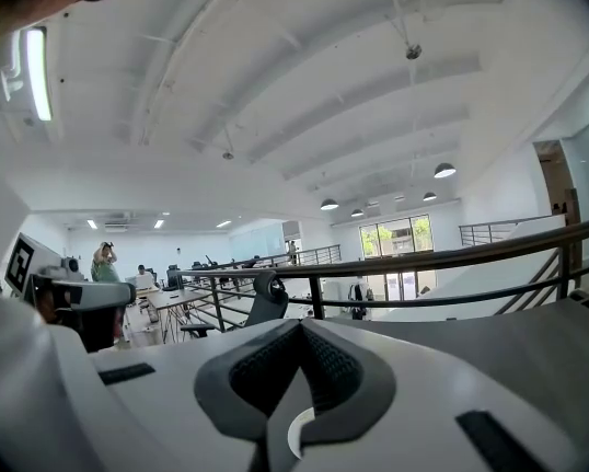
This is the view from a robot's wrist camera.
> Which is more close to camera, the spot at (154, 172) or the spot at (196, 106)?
the spot at (196, 106)
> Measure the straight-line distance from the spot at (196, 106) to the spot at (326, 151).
3.60 meters
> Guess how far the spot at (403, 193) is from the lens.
5.99 meters
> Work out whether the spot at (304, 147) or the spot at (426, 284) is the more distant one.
the spot at (426, 284)
